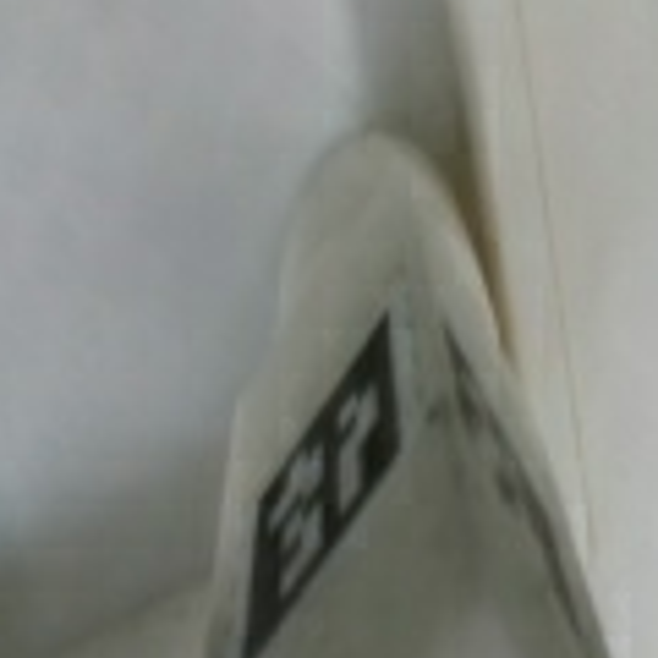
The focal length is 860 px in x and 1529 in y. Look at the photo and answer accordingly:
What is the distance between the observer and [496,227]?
122 mm

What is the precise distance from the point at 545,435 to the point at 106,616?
0.269ft

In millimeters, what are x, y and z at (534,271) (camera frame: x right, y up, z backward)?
(30, 5, -122)

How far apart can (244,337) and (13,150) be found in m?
0.039

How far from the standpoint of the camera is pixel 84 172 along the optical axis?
14.5 cm

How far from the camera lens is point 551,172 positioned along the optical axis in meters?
0.120

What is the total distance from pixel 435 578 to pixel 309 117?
8.5 centimetres

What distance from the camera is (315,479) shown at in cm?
9.1

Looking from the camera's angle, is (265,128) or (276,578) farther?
(265,128)

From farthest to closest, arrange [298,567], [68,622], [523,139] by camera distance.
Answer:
[68,622] → [523,139] → [298,567]

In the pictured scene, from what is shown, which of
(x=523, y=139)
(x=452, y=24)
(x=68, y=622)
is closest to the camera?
(x=523, y=139)

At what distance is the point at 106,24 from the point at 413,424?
8.1 cm

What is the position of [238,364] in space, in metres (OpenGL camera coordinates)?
(-0.016, -0.003, -0.152)

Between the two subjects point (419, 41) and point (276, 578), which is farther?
point (419, 41)

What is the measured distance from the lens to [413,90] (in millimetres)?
143

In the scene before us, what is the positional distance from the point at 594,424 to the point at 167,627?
7.6 cm

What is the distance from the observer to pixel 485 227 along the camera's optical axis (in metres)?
0.129

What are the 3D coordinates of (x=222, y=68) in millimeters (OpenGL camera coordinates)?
(-17, 23, -142)

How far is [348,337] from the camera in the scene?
0.338ft

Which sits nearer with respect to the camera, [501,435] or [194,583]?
[501,435]

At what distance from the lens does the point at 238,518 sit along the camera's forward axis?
0.104 metres

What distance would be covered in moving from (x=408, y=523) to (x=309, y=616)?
0.011 m

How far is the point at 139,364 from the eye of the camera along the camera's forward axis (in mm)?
152
